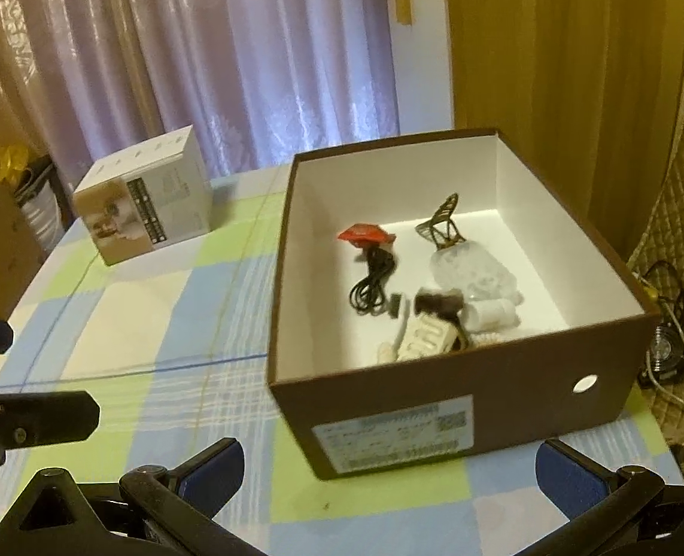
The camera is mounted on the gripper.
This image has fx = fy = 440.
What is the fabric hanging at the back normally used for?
Curtains are normally used to cover a window and block light or give privacy.
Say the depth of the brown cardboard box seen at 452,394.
25.6 centimeters
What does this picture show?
An open brown box holding a few small items sits on a checked tablecloth, with a smaller closed box behind it, curtains in the background and black gripper parts in the foreground.
